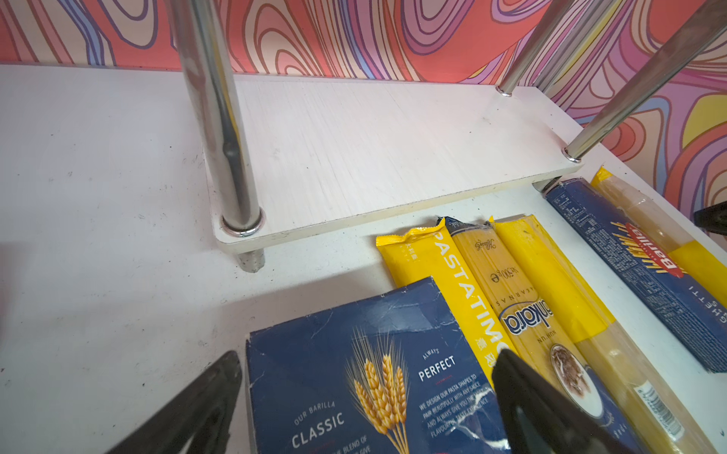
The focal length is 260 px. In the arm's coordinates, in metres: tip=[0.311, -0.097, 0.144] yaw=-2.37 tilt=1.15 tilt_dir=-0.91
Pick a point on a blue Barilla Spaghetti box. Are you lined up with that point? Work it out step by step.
Blue Barilla Spaghetti box: at (367, 377)
Where the gripper would land, going straight down: (336, 395)
Offset right in the picture: about 0.018 m
Offset up in the picture: about 0.009 m
Picture right, in the arm's axes = (cos(yaw), sin(yaw)) = (cos(-2.37), sin(-2.37)) = (-0.717, -0.697)
Picture up, in the arm's axes = (-sin(yaw), cos(yaw)) = (0.697, -0.717)
Move = offset right * picture right + offset up * picture up = 0.018 * (-0.717, -0.697) + 0.009 * (0.697, -0.717) = (-0.007, -0.019) m
New position = tip + move = (0.311, -0.097) + (-0.007, -0.019) = (0.304, -0.116) m
Distance to move = sqrt((-0.007)^2 + (-0.019)^2) = 0.02025 m
Lined up (within 0.02 m)? 0.02025 >= 0.02, so no
